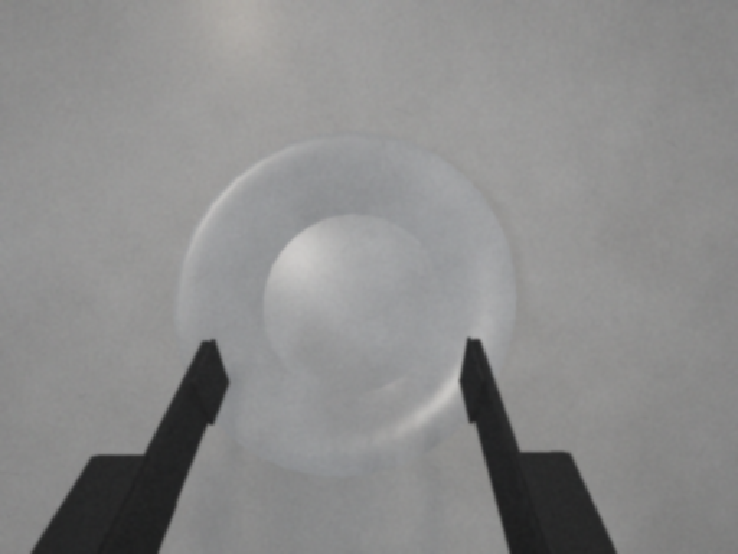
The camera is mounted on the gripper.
[request] How far from the camera would you say pixel [401, 181] is?
[A] 40 mm
[B] 169 mm
[C] 20 mm
[D] 82 mm
[reply] B
[request] Going by depth from the camera, is pixel [329, 419] the nearer one relative to pixel [188, 273]?
[A] No
[B] Yes
[reply] A
[request] How much distance separates the camera from pixel [668, 160]?
[A] 217 mm
[B] 109 mm
[reply] A
[request] Is it pixel [48, 113] or pixel [665, 97] that's farther from the camera?
[A] pixel [48, 113]
[B] pixel [665, 97]
[reply] B
[request] Please compute the straight-line distance between pixel [668, 160] and pixel [665, 97].
[A] 54 mm
[B] 82 mm
[C] 36 mm
[reply] C
[request] Depth of pixel [116, 349] from the viewer?
[A] 160 mm
[B] 50 mm
[C] 90 mm
[D] 28 mm
[reply] A
